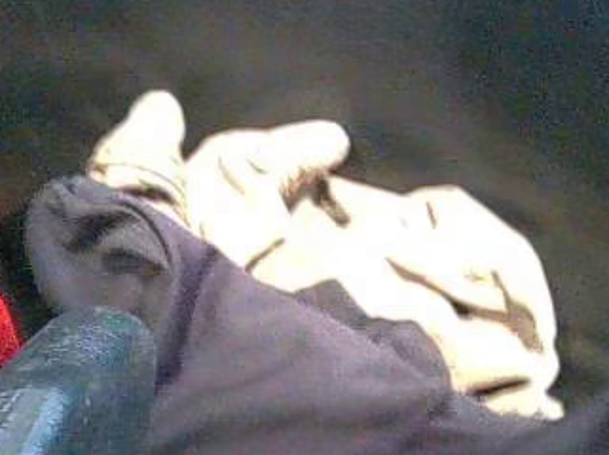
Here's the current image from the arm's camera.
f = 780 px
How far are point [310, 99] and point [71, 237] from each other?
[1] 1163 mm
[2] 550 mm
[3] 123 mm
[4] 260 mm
3
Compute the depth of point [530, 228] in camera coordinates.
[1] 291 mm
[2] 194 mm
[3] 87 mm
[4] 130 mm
1
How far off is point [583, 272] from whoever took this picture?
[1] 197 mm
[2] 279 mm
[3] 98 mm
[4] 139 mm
2
